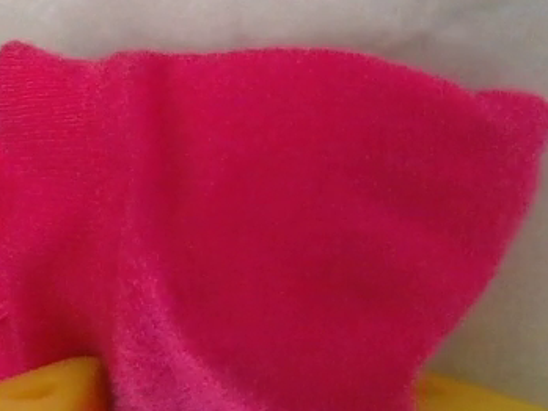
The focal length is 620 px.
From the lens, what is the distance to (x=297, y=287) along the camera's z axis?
78 millimetres

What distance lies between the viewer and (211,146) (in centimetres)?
8.1

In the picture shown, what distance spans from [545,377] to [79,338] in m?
0.06

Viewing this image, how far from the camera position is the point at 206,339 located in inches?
2.97

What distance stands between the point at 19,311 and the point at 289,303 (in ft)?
0.14

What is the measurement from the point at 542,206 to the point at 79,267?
62 millimetres

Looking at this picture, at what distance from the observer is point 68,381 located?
0.265 feet

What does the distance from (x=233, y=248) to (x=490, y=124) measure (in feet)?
0.11

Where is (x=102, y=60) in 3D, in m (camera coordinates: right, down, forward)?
(-0.025, -0.021, 0.088)

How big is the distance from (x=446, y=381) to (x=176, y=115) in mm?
49

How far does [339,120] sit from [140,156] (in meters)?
0.03

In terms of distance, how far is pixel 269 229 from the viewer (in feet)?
0.26

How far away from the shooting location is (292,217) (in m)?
0.08

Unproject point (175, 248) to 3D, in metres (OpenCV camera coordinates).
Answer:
(-0.013, 0.005, 0.078)

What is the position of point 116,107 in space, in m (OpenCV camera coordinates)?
(-0.022, -0.013, 0.082)

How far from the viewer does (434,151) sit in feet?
0.25

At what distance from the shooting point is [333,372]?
0.251 feet

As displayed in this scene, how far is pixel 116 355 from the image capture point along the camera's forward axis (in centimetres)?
8.4
